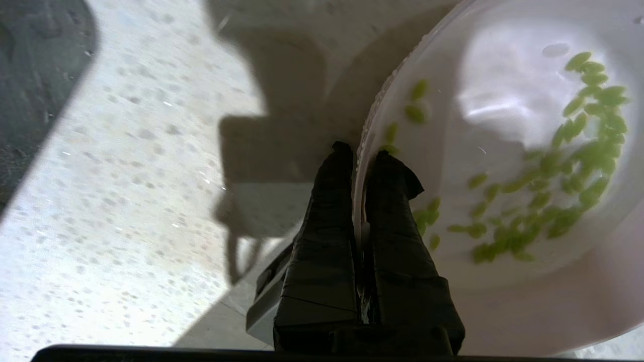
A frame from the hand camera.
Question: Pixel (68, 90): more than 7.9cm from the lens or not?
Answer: Yes

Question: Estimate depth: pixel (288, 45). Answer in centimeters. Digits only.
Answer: 11.5

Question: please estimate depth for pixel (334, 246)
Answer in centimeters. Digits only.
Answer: 9.0

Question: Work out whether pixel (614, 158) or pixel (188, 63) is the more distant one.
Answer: pixel (614, 158)

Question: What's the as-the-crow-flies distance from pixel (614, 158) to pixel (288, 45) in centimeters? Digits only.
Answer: 15.0

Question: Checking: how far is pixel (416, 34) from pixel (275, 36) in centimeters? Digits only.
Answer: 5.0

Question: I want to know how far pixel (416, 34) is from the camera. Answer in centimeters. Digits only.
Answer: 11.5

